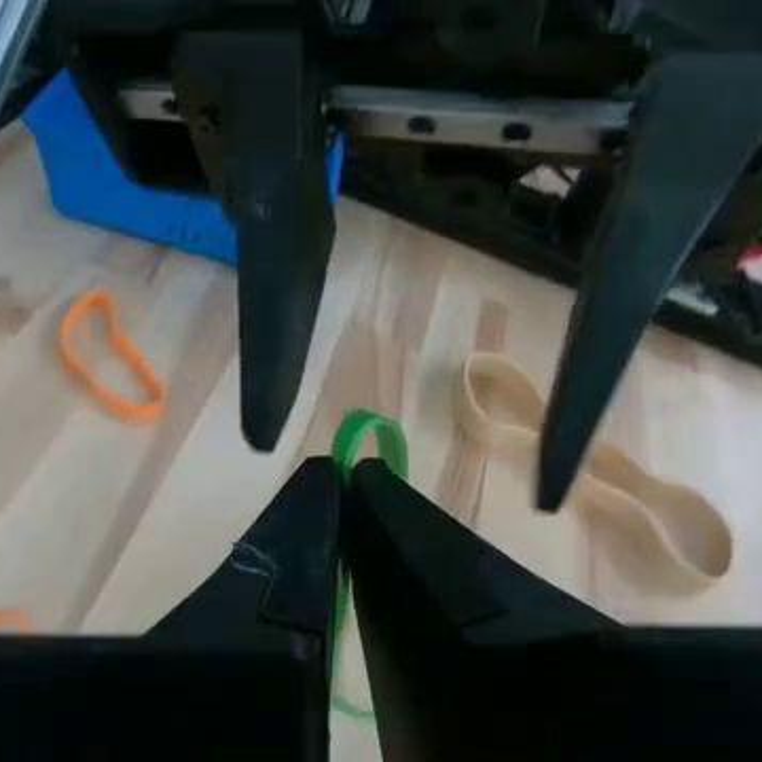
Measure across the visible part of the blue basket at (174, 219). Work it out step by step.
Physical size ≈ 10.2 cm
Edge pixels: (27, 110), (188, 250)
Size in the image = √((188 - 27)² + (250 - 110)²) = 213 px
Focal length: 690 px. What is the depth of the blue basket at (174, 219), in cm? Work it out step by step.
Depth = focal length · physical size / size in the image = 690 · 10.2 / 213 = 33.0 cm
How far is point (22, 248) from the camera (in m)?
0.345
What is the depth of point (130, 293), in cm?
34.4
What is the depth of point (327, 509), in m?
0.085
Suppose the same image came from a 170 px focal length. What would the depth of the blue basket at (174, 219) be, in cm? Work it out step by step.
Depth = focal length · physical size / size in the image = 170 · 10.2 / 213 = 8.1 cm
